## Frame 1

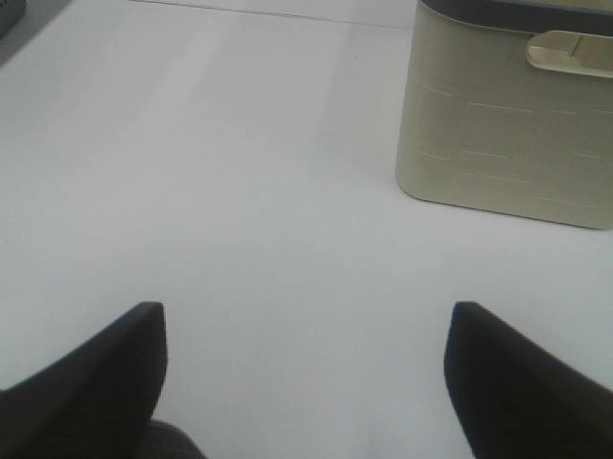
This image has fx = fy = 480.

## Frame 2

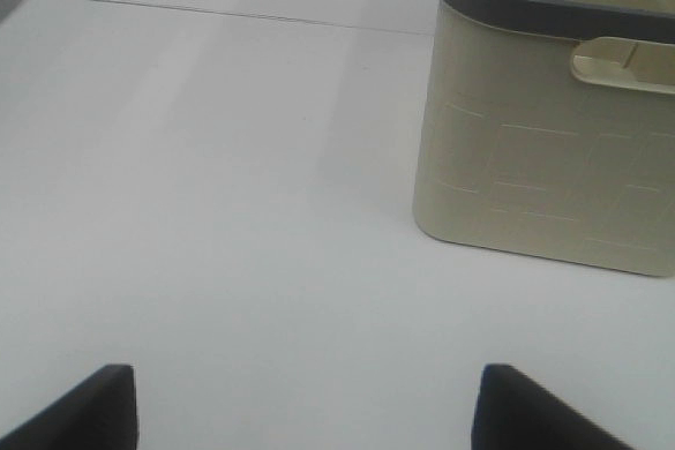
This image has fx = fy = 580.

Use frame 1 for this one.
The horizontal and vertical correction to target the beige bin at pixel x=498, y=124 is 15.3 centimetres to the right and 0.4 centimetres up.
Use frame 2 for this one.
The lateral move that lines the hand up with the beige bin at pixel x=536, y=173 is 15.8 centimetres to the right.
